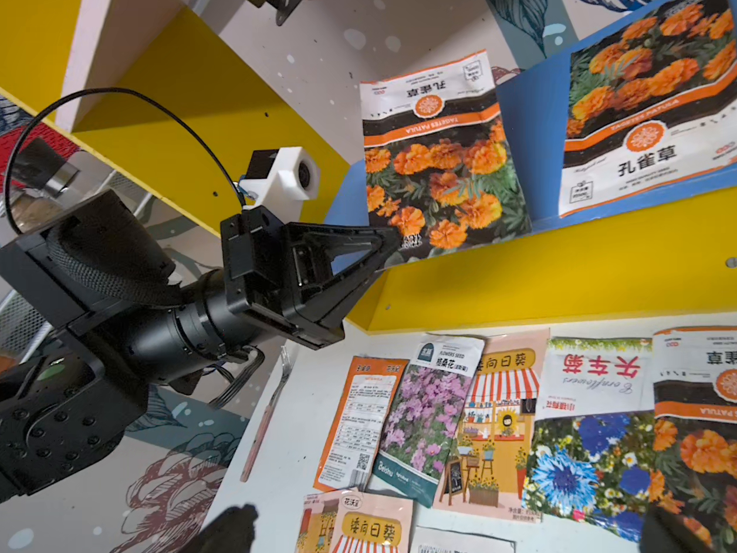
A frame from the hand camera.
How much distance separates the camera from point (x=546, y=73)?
around 14.0 inches
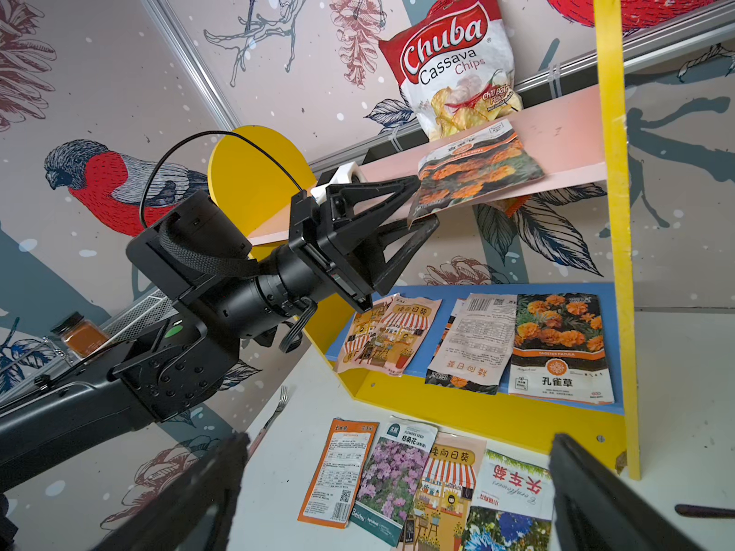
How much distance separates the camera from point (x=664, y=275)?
around 20.6 inches
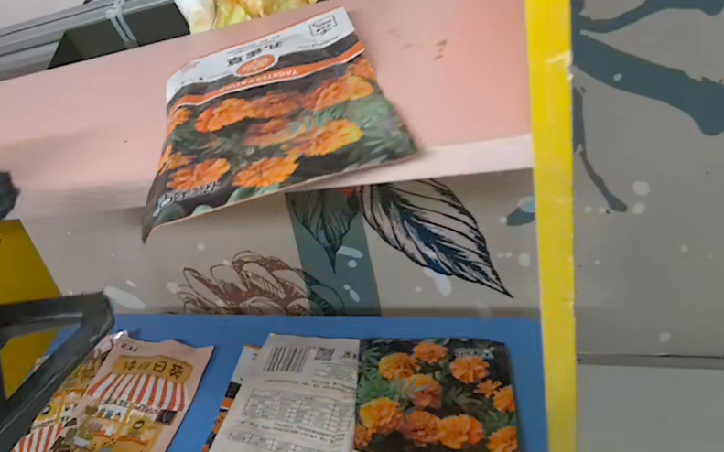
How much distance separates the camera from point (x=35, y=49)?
around 22.8 inches
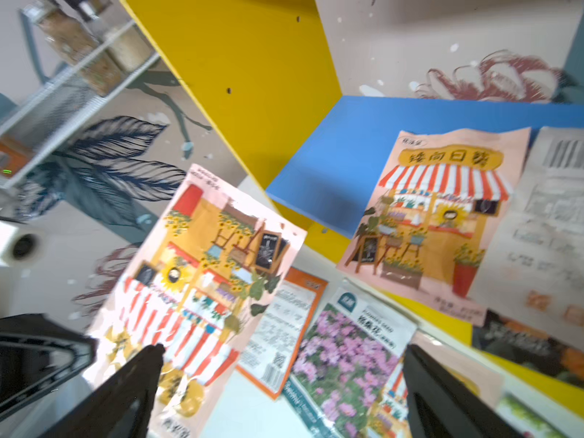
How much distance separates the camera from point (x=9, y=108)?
around 14.9 inches
